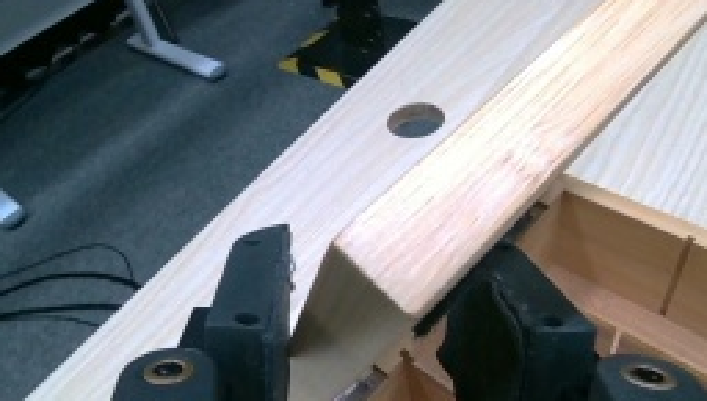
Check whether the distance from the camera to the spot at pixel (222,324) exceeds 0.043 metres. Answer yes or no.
yes
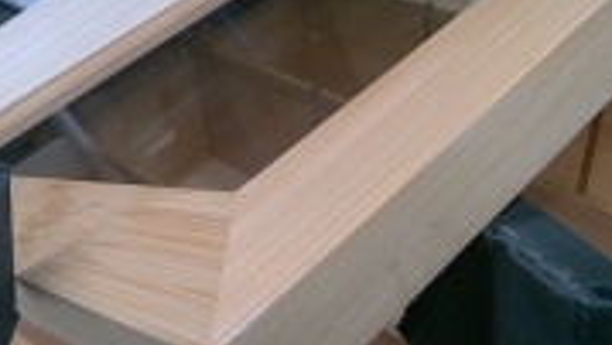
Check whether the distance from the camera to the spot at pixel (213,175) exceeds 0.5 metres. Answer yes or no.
no
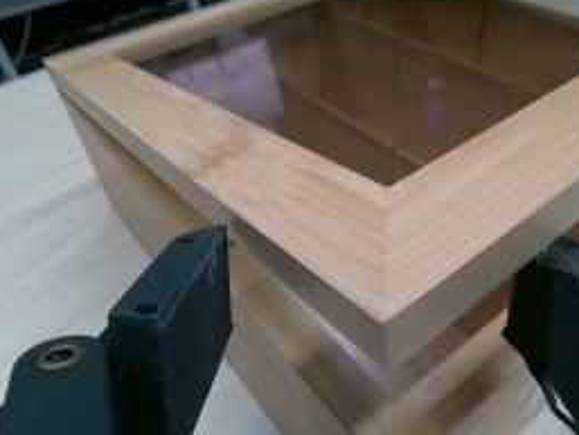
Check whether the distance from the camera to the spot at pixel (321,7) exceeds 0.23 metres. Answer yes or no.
yes
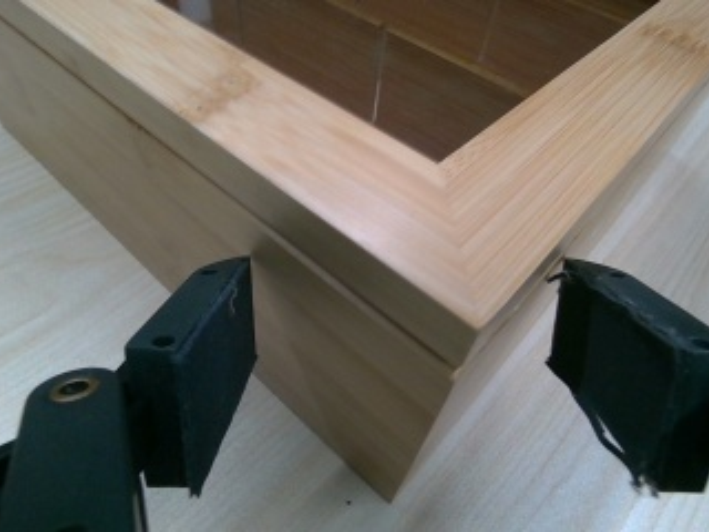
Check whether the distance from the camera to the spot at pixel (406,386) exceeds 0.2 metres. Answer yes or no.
no
